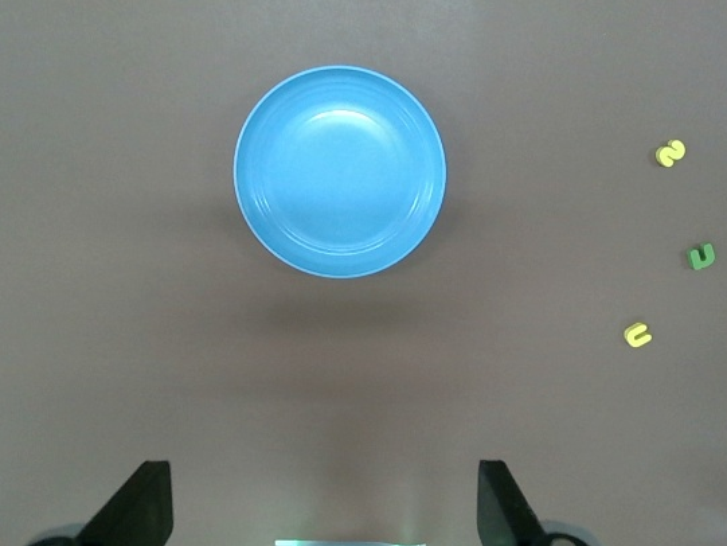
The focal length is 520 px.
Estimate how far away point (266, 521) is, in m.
0.649
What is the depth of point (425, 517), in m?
0.650
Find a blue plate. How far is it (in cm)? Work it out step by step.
Location: (341, 153)
Endpoints: (234, 172), (445, 172)
Span in the image = 445 - 234 = 211 px
True span: about 19.7 cm
Depth = focal length * true span / span in the image = 520 * 19.7 / 211 = 48.5 cm
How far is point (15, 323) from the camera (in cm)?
55.4
